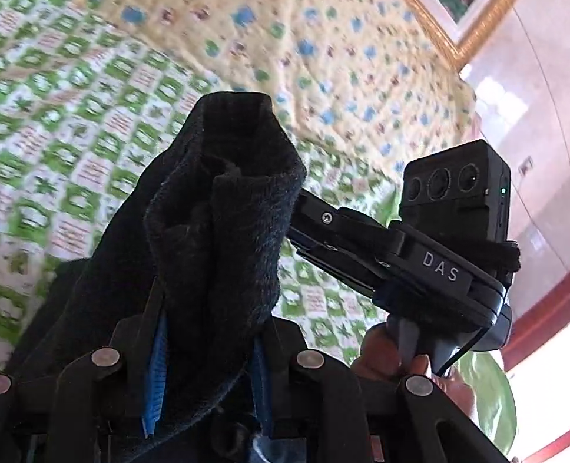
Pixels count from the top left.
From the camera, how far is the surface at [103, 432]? 5.9 cm.
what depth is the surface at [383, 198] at 81.5 cm.
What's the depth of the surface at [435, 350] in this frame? 19.4 cm.
